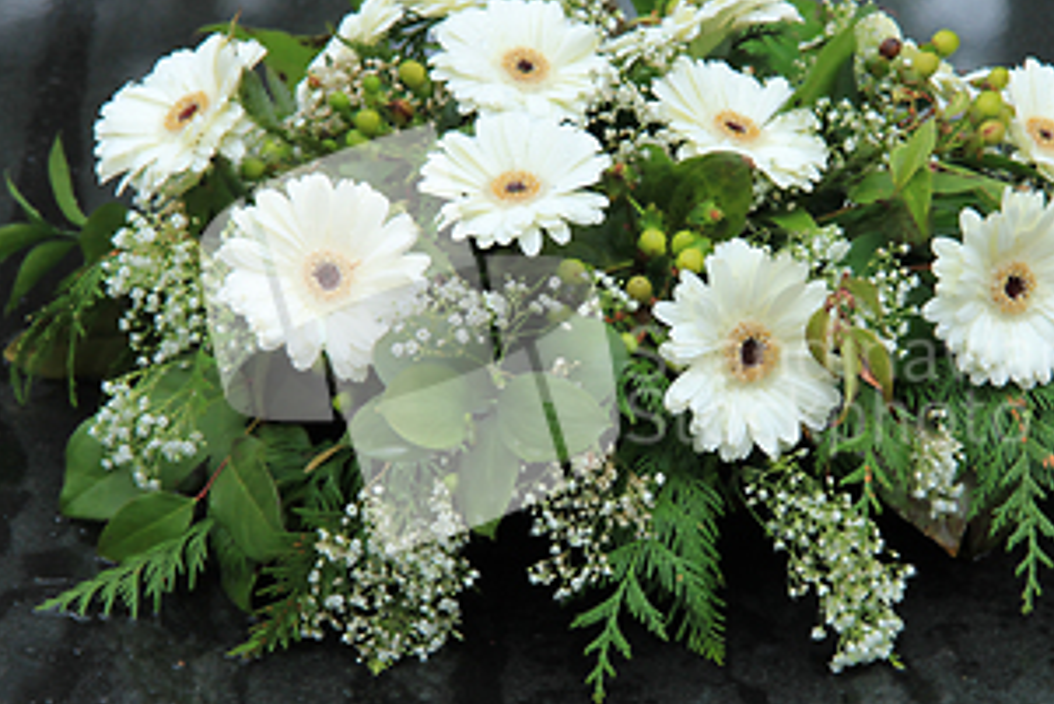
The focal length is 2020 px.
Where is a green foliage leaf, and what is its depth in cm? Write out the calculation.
Pixel: (138, 576)
Endpoints: (47, 611), (204, 548)
Size in pixels = √((204 - 47)² + (611 - 548)²) = 169 px
Physical size ≈ 7.6 cm
Distance = focal length × physical size / size in pixels = 2020 × 7.6 / 169 = 90.8 cm
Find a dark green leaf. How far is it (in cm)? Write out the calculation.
Pixel: (250, 502)
Endpoints: (236, 446), (260, 558)
Size in pixels = √((260 - 236)² + (558 - 446)²) = 115 px
Physical size ≈ 4.9 cm
Distance = focal length × physical size / size in pixels = 2020 × 4.9 / 115 = 86.1 cm
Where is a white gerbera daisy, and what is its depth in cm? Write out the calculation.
Pixel: (747, 352)
Endpoints: (737, 243), (758, 446)
Size in pixels = √((758 - 737)² + (446 - 243)²) = 204 px
Physical size ≈ 8.4 cm
Distance = focal length × physical size / size in pixels = 2020 × 8.4 / 204 = 83.2 cm
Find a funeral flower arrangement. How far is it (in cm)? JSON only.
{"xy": [597, 309], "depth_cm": 84.1}
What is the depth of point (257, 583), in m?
0.93
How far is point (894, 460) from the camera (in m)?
0.87
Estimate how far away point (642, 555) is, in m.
0.88
